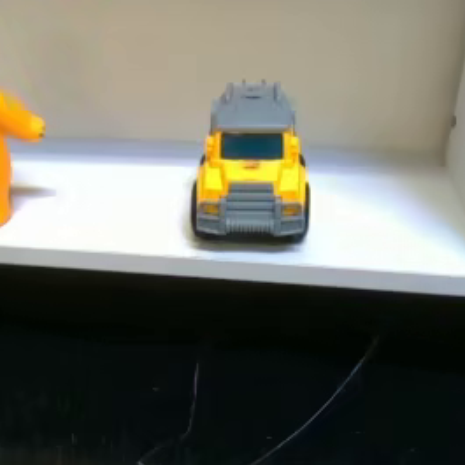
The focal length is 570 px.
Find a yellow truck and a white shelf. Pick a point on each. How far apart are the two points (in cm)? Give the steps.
Yellow truck: at (251, 160), depth ≈ 28.6 cm
White shelf: at (102, 244), depth ≈ 31.3 cm
Offset in the image plane ≈ 8.9 cm
Depth offset = 31.3 − 28.6 = 2.7 cm
Distance = √(offset in the image plane² + depth offset²) = √(8.9² + 2.7²) = 9.3 cm
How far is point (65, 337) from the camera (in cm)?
39.8
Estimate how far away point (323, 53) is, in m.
0.413
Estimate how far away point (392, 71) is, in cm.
41.2
